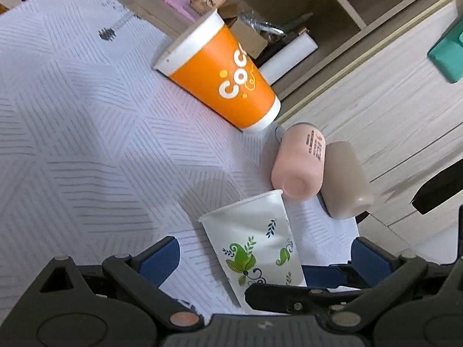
Would a robot that picked up the leaf-print paper cup located at (248, 233) and carried it to the tan bottle located at (347, 192) need to move it farther from the camera or closer to the camera? Answer in JSON.
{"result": "farther"}
On the screen, to get to the orange cup located at (205, 61), which vertical direction does the tan bottle located at (347, 192) need to take? Answer in JSON.
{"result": "up"}
Which side is the tan bottle located at (347, 192) on compared to the orange cup located at (205, 61) in the image, right or left? Answer in JSON.
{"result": "right"}
